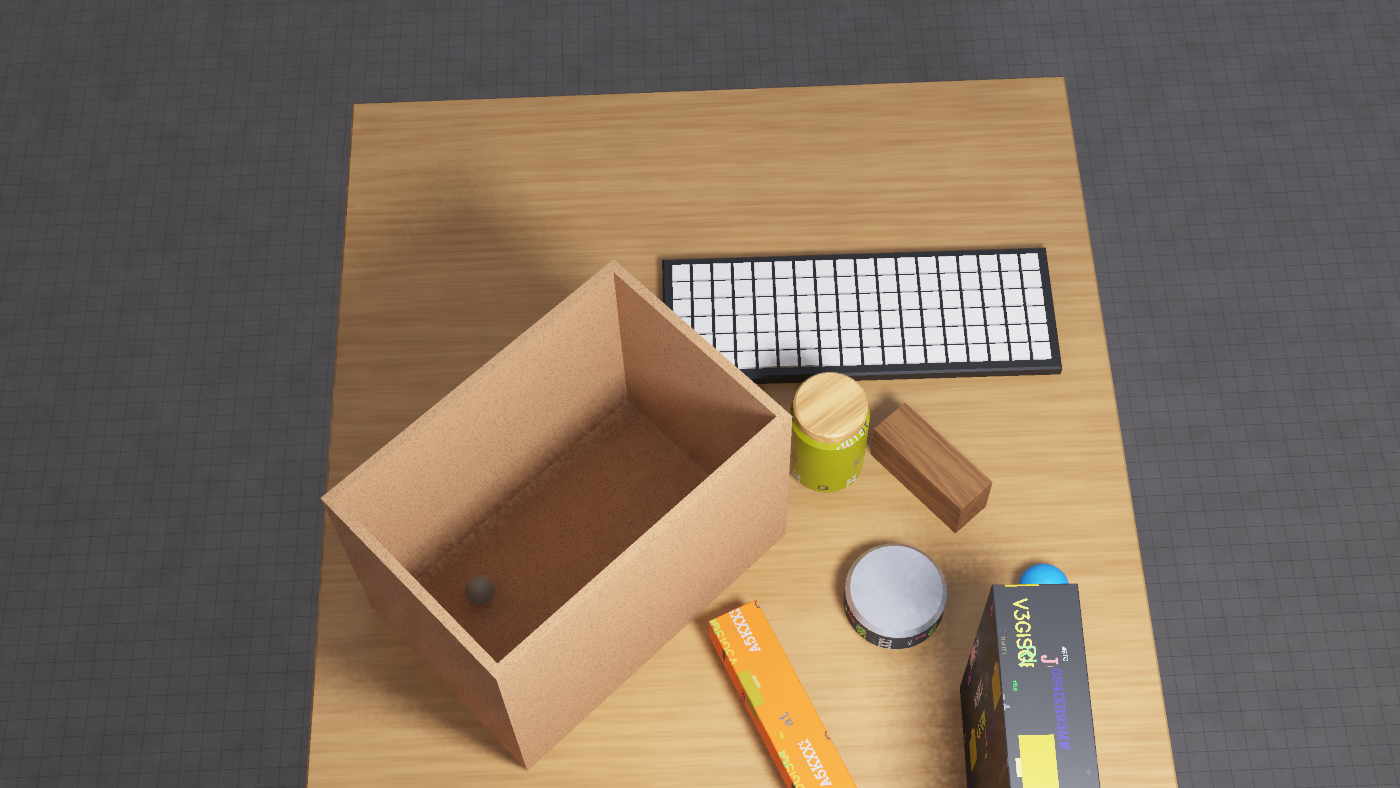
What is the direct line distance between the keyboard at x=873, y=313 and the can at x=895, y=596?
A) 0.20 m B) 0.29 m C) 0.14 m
B) 0.29 m
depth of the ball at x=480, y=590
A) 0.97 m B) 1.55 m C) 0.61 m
B) 1.55 m
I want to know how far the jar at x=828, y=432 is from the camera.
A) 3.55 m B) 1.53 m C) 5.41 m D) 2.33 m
B) 1.53 m
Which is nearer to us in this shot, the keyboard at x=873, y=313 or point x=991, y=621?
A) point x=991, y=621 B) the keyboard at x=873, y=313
A) point x=991, y=621
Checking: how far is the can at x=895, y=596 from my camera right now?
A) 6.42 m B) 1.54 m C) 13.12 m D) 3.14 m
B) 1.54 m
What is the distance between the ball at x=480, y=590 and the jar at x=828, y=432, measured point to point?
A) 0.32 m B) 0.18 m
A) 0.32 m
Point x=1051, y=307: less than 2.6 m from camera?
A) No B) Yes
B) Yes
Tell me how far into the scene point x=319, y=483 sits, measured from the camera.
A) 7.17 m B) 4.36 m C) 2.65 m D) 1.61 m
C) 2.65 m
